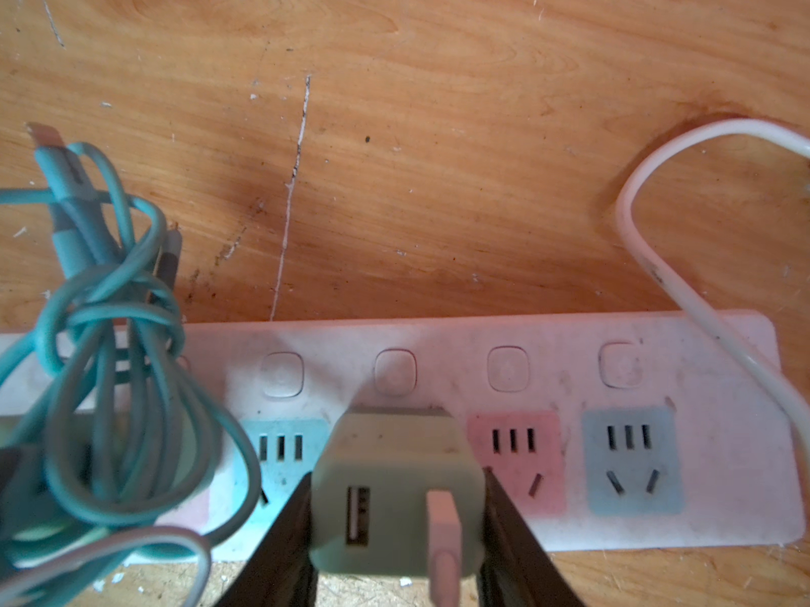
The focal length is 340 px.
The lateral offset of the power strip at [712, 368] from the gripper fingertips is 11.9 centimeters right.
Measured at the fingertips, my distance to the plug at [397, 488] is 2.0 centimeters.
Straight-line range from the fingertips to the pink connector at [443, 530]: 3.1 centimeters.
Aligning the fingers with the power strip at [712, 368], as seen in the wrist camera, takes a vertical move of 0.7 centimeters up.
